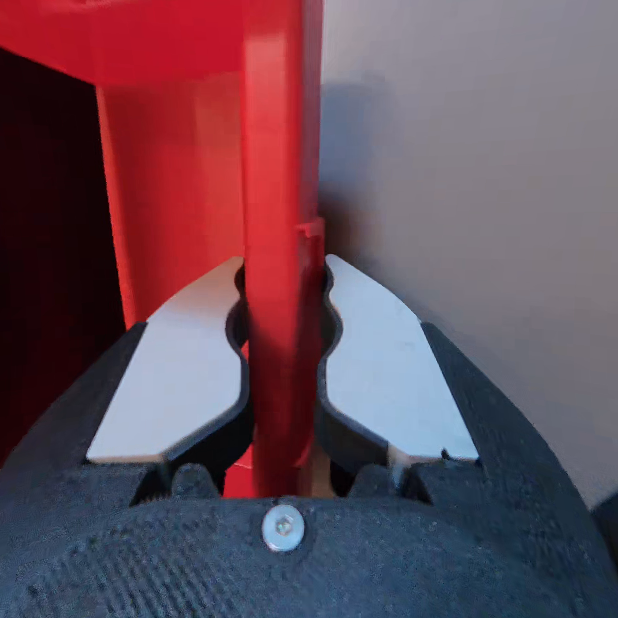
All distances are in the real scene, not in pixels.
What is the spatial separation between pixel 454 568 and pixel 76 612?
1.85 inches

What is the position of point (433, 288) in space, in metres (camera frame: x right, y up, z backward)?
(0.047, 0.008, -0.140)

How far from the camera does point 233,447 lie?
0.07 meters

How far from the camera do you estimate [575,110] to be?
0.11 metres

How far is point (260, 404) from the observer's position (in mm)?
111

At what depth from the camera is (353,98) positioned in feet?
0.41

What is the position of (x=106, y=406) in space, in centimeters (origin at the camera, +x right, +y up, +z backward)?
(-4.1, -1.9, -7.0)

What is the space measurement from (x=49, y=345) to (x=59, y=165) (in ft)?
0.22

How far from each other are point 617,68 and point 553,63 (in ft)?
0.05

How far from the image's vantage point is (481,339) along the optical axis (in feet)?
0.47

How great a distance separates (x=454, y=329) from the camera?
0.471 ft

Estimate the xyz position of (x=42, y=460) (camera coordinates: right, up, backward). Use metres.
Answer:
(-0.047, -0.026, -0.060)

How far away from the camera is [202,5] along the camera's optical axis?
84 millimetres

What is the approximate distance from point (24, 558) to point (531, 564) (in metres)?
0.07

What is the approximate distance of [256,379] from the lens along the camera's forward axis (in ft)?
0.36

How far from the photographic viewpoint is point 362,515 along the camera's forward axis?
54 millimetres

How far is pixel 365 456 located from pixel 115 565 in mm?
43
